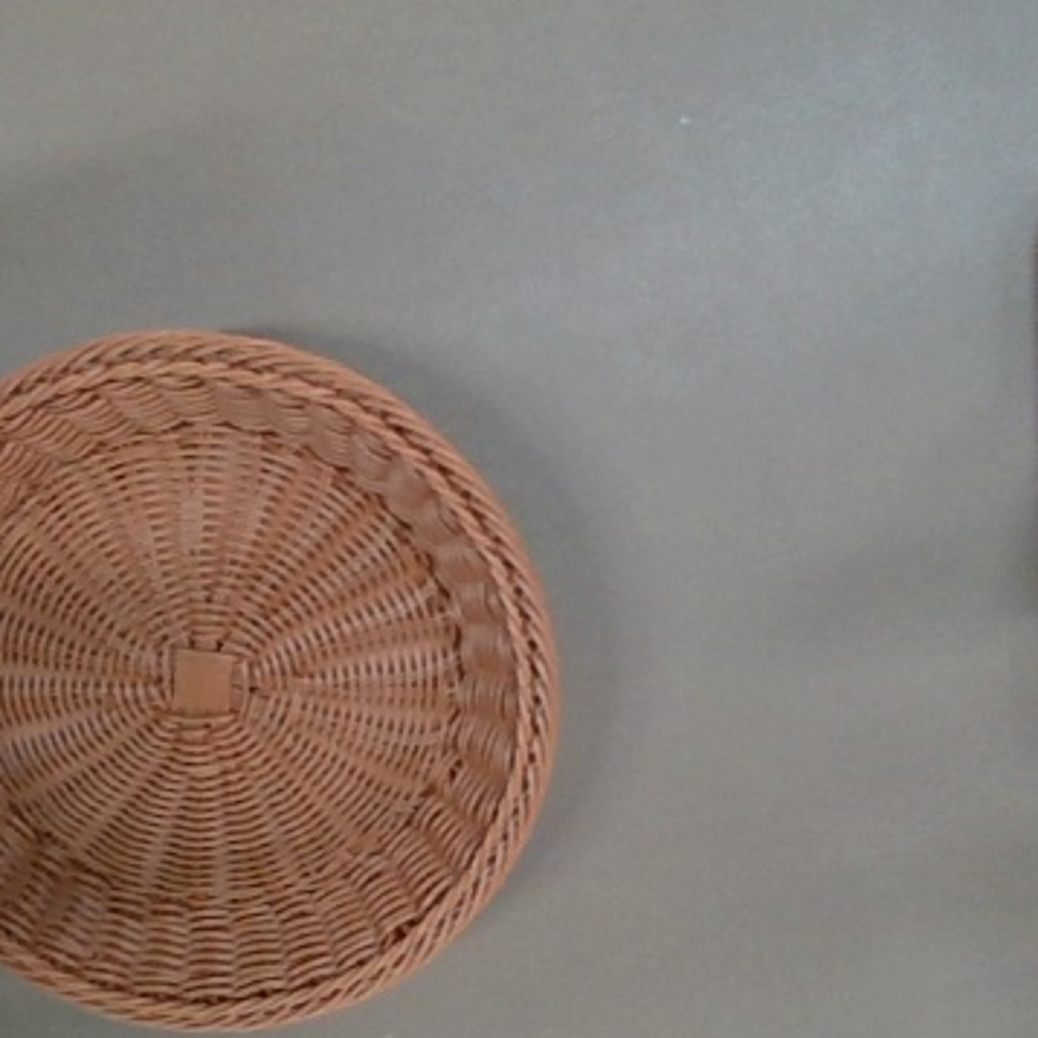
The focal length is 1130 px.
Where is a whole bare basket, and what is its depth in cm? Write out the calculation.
Pixel: (195, 677)
Opposite edges: (197, 334), (197, 1027)
Apparent size = 1027 - 334 = 693 px
Physical size ≈ 29.1 cm
Depth = focal length × physical size / apparent size = 1130 × 29.1 / 693 = 47.5 cm
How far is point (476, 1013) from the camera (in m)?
0.544
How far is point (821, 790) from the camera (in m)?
0.516
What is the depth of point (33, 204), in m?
0.463
